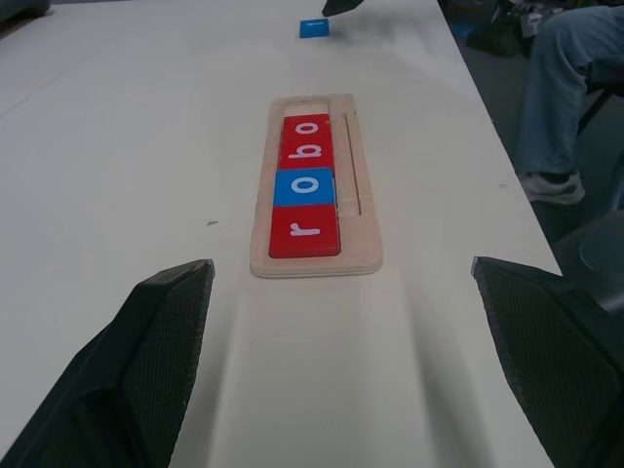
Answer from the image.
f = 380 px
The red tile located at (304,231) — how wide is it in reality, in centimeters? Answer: roughly 3.0 cm
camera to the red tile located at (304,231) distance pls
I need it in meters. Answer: roughly 0.175 m
